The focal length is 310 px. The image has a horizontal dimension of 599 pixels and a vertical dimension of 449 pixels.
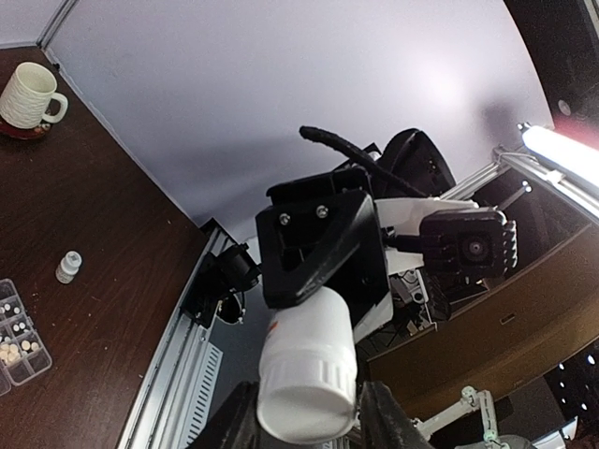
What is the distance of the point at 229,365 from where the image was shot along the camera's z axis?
57.0 cm

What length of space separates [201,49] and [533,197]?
434.9cm

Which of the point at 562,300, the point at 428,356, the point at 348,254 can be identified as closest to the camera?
the point at 348,254

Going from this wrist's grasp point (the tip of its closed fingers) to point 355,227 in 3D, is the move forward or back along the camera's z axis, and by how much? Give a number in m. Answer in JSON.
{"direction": "forward", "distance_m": 0.056}

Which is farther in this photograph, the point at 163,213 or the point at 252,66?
the point at 163,213

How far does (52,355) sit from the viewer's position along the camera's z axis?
296mm

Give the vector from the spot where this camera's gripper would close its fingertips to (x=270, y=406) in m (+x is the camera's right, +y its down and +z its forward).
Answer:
(-0.011, -0.006, -0.016)

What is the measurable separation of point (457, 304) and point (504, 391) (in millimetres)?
1072

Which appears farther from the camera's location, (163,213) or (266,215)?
(163,213)

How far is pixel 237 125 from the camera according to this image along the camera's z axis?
68.6 cm

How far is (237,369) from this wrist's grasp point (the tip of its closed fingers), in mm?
552

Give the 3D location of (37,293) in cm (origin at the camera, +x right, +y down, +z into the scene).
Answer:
(-37.3, 8.2, 32.0)

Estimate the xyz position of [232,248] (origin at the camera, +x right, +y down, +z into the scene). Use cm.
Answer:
(-14.1, 2.7, 57.7)

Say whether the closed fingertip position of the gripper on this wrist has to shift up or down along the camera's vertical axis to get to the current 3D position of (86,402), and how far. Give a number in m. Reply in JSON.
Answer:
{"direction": "down", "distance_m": 0.167}

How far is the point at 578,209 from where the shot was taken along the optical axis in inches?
16.54

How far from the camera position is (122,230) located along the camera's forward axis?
20.74 inches

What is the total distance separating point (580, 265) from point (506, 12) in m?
2.66

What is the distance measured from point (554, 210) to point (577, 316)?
6.575 feet

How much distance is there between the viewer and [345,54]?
1.984 ft

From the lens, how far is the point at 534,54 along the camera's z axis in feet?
6.24

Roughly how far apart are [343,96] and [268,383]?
2.210 ft

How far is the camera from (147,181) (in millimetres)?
665

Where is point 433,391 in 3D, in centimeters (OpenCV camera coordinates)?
(109.8, 137.4, 237.0)

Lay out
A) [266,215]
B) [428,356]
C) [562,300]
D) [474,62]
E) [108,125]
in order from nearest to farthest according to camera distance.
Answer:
[266,215] → [474,62] → [108,125] → [562,300] → [428,356]

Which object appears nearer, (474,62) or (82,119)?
(82,119)

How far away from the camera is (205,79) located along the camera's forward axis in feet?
2.07

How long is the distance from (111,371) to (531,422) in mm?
4121
